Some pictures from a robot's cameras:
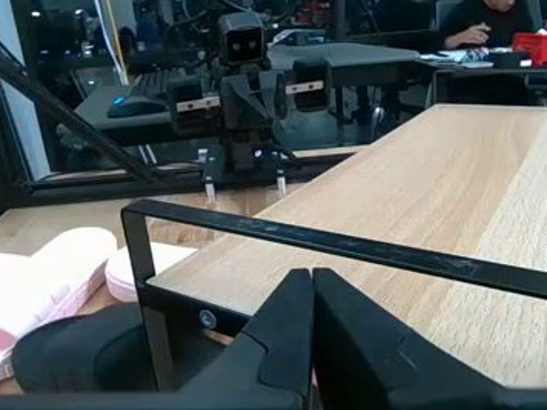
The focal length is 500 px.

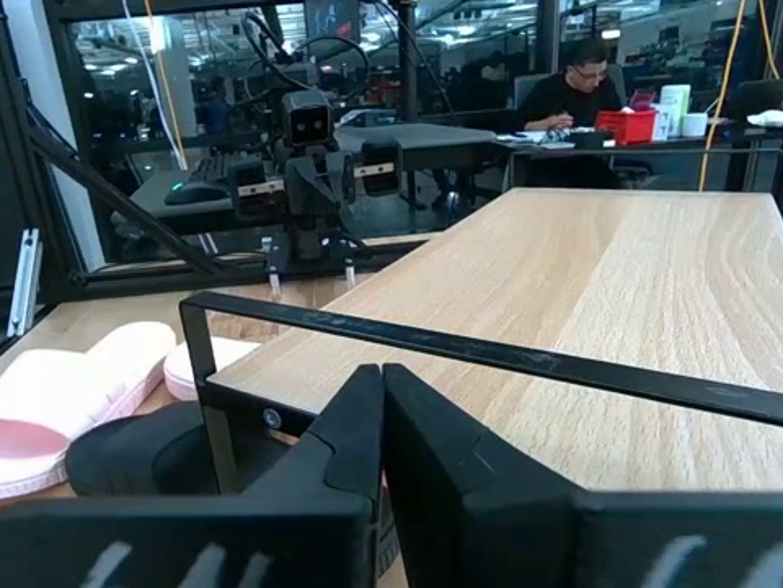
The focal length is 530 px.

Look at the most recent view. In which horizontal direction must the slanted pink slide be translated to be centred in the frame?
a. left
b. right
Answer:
b.
